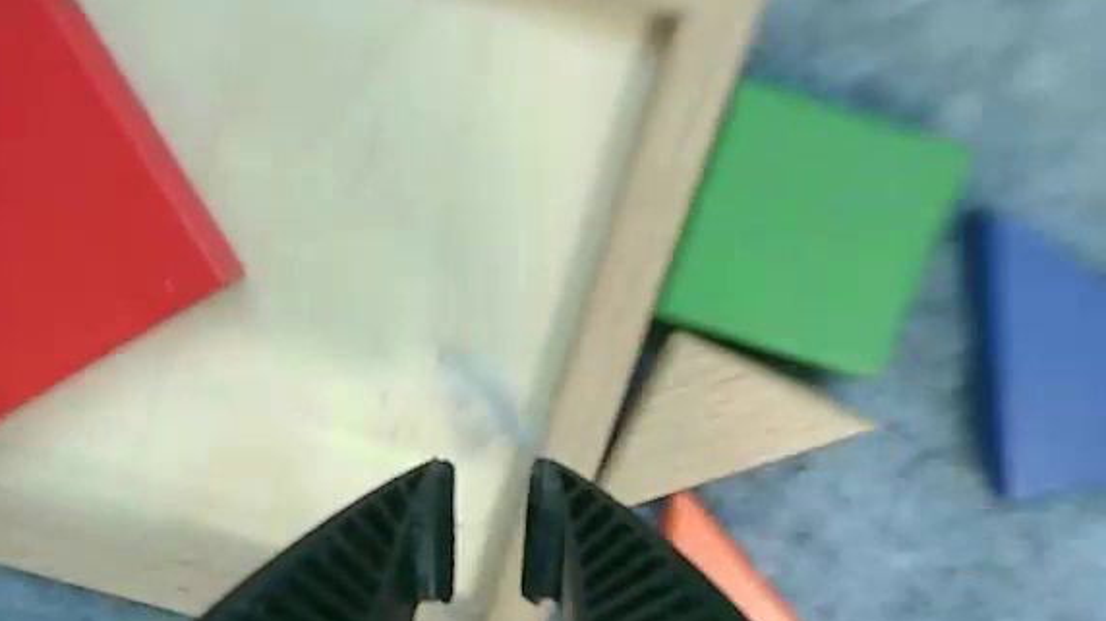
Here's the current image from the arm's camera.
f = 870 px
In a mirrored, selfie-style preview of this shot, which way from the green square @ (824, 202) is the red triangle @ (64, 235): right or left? right
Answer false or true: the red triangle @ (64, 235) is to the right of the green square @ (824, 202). false
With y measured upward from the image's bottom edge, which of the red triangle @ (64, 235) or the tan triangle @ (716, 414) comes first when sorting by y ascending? the tan triangle
